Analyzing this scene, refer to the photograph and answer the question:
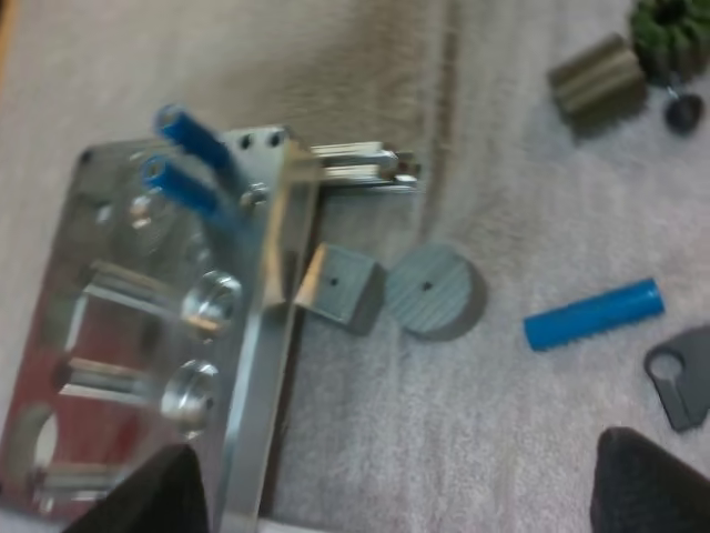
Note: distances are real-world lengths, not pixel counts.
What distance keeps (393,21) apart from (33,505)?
38.3cm

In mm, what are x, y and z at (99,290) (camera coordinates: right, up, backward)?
(-152, -6, -383)

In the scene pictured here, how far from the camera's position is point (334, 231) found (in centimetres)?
43.4

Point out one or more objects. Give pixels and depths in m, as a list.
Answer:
- metal fixture (250, 366): 0.371 m

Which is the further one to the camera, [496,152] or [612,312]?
[496,152]

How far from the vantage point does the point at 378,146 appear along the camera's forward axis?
0.409 meters

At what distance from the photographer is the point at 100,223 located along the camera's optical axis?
45.2 cm

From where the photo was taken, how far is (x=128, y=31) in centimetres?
59.6

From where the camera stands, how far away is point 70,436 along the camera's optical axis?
408mm

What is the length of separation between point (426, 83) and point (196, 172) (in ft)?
0.512

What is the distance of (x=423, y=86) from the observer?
43.5cm

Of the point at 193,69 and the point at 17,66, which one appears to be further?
the point at 17,66

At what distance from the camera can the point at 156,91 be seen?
1.821 ft

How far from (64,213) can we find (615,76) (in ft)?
1.190

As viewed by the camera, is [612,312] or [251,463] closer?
[612,312]

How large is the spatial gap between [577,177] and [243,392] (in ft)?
0.708

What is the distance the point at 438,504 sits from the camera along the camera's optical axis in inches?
13.87

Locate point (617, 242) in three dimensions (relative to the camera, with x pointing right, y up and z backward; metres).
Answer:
(0.128, 0.019, -0.349)
